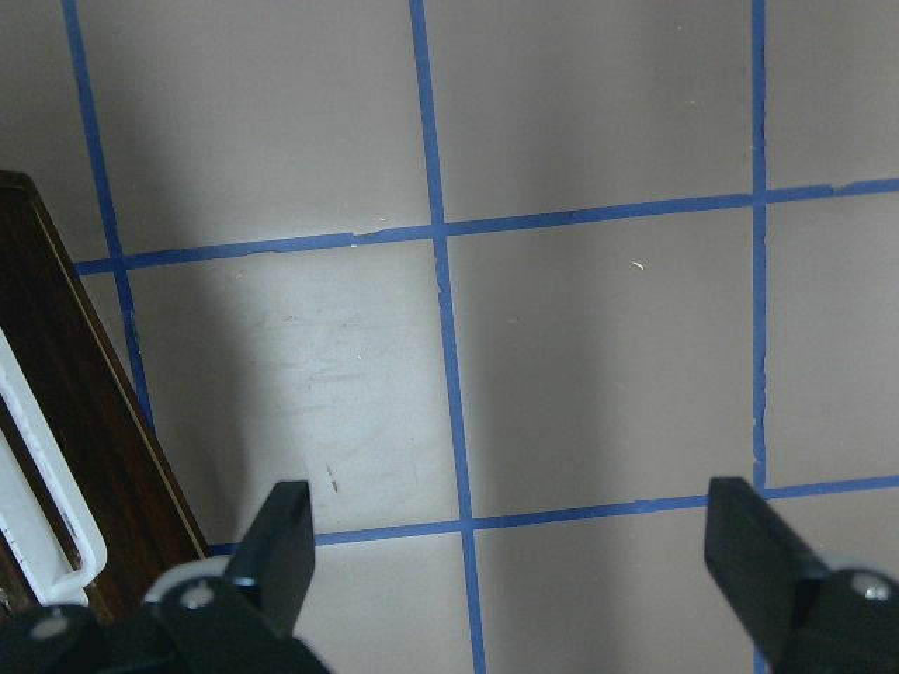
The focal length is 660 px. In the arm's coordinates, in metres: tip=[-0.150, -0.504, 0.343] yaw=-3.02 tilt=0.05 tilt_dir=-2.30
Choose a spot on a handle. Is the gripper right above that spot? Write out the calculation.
Handle: at (58, 583)
Going straight down, the gripper lands at: (468, 308)
Offset right in the picture ≈ -0.222 m
Offset up in the picture ≈ -0.120 m
Picture right, in the arm's axes = (cos(yaw), sin(yaw)) = (cos(-3.02), sin(-3.02)) = (-0.993, -0.121)
Picture up, in the arm's axes = (-sin(yaw), cos(yaw)) = (0.121, -0.993)
Move = offset right · picture right + offset up · picture up = -0.222 · (-0.993, -0.121) + (-0.120) · (0.121, -0.993) = (0.206, 0.146) m
Target = tip + move = (-0.150, -0.504) + (0.206, 0.146) = (0.056, -0.358) m
Length of the move = √(0.206² + 0.146²) = 0.252 m
Lined up (within 0.02 m)? 0.252 ≥ 0.02, so no
